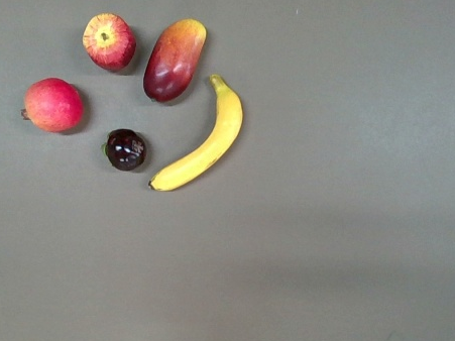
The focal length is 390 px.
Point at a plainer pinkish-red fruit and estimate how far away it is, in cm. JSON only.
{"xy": [52, 104], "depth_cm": 54.1}
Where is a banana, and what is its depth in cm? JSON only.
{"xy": [216, 146], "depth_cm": 56.5}
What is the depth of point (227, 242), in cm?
62.8
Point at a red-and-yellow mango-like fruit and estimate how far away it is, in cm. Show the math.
Pixel: (173, 60)
Edge pixels: (160, 102), (187, 19)
Apparent size = √((187 − 160)² + (102 − 19)²) = 87 px
Actual size ≈ 11.7 cm
Distance from the camera = focal length × actual size ÷ apparent size = 390 × 11.7 ÷ 87 = 52.4 cm
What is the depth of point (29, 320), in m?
0.670
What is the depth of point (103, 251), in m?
0.642
